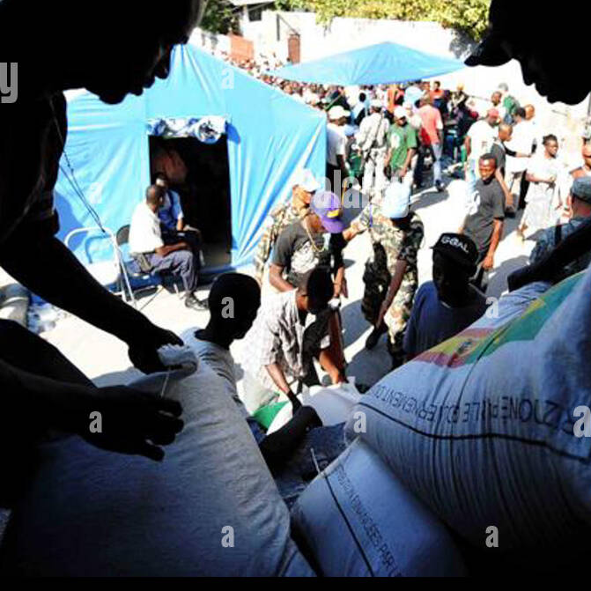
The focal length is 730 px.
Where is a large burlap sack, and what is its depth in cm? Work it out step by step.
Position in the image: (156, 502)
Edges: (7, 529), (273, 483)
Span in the image = √((273 - 7)² + (529 - 483)²) = 270 px
Actual span ≈ 51.6 cm
Distance from the camera = focal length · actual span / span in the image = 730 · 51.6 / 270 = 139.5 cm
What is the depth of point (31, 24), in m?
1.129
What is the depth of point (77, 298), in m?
1.584
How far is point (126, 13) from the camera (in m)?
1.117
